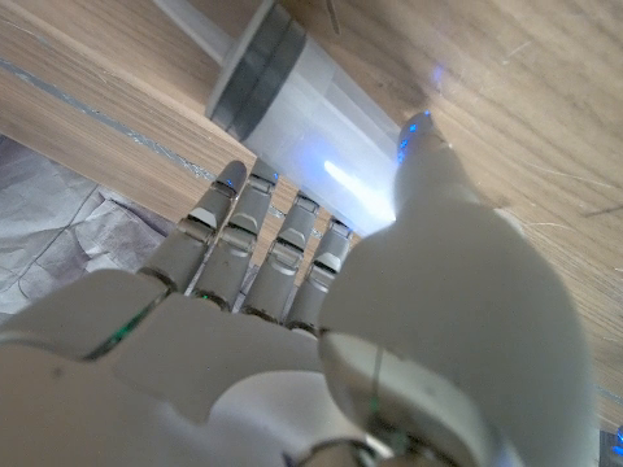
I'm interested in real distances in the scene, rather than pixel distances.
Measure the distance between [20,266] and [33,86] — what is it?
28.7cm

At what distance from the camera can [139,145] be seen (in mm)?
269

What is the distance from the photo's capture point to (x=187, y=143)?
234 millimetres

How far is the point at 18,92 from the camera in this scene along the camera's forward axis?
10.29 inches

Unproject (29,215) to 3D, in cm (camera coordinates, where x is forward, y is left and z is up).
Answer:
(40.5, 44.2, 2.6)

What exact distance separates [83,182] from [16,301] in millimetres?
192

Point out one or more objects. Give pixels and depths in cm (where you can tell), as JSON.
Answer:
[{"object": "syringe", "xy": [299, 91]}, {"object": "wooden table", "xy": [532, 156], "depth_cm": 14.2}]

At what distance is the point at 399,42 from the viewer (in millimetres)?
116

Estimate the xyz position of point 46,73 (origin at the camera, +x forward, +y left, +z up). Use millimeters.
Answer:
(215, 216, 121)

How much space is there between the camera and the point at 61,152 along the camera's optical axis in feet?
1.231

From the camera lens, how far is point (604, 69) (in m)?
0.106

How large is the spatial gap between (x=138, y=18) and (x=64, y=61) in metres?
0.103

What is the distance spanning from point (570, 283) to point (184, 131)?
0.967 feet

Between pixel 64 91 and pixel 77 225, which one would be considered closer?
pixel 64 91

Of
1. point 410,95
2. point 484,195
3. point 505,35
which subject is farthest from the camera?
point 484,195

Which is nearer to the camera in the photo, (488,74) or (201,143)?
(488,74)

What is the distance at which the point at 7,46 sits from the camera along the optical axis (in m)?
0.200

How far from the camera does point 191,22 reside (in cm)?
13.7
